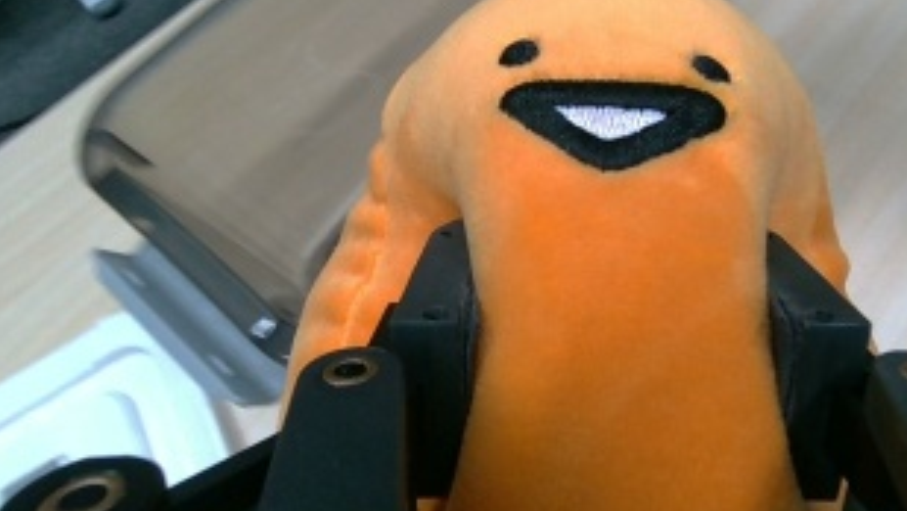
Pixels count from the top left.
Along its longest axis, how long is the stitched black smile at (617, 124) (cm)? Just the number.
2.8

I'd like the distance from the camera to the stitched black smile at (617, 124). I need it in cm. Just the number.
9.2

